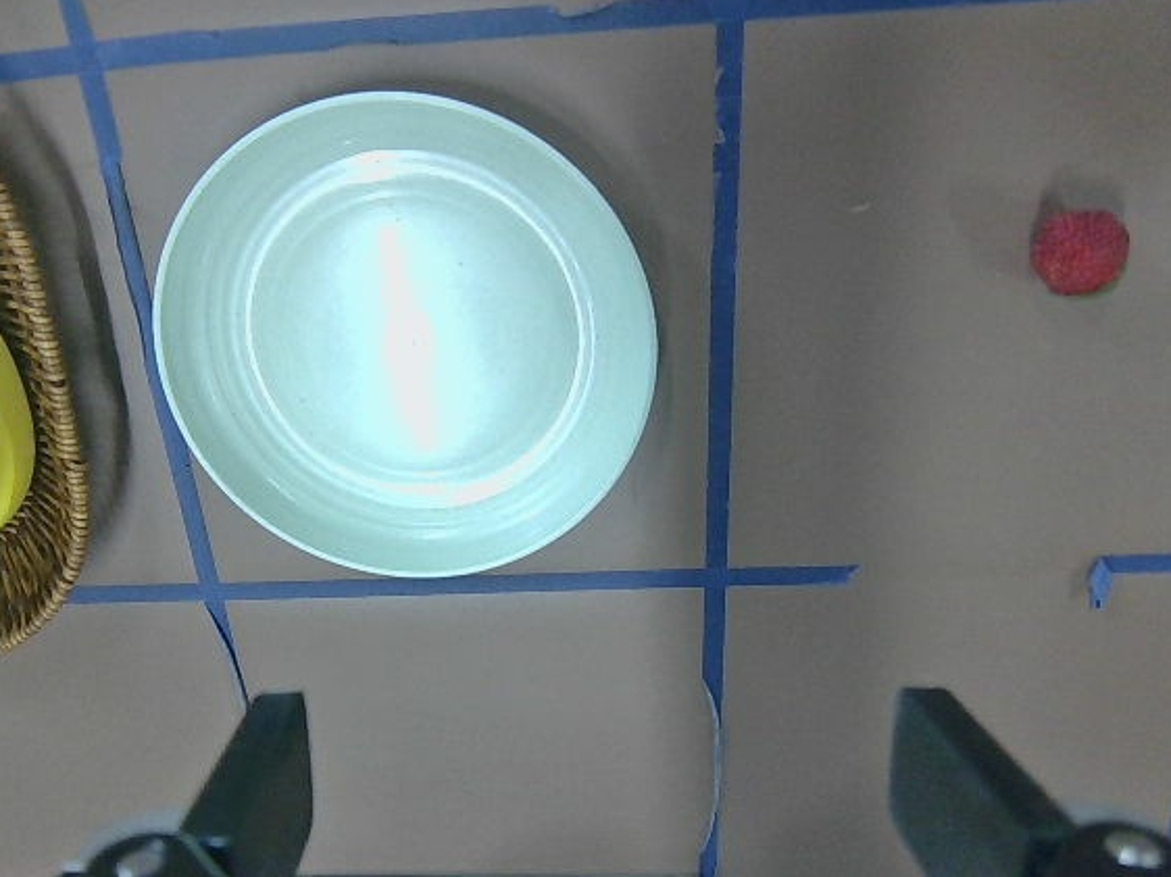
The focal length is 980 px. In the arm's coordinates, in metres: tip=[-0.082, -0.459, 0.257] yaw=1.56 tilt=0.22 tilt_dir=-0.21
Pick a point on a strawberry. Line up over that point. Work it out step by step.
Strawberry: at (1080, 248)
Going straight down, the gripper lands at: (596, 317)
Error right in the image ~ 0.173 m
Error up in the image ~ 0.027 m
Image right, in the arm's axes = (cos(yaw), sin(yaw)) = (cos(1.56), sin(1.56)) = (0.011, 1.000)
Image up, in the arm's axes = (-sin(yaw), cos(yaw)) = (-1.000, 0.011)
Move = error right * image right + error up * image up = 0.173 * (0.011, 1.000) + 0.027 * (-1.000, 0.011) = (-0.025, 0.173) m
New position = tip + move = (-0.082, -0.459) + (-0.025, 0.173) = (-0.107, -0.286) m
Distance to move = sqrt((-0.025)**2 + 0.173**2) = 0.175 m
Already lined up (within 0.02 m)? 0.175 >= 0.02, so no
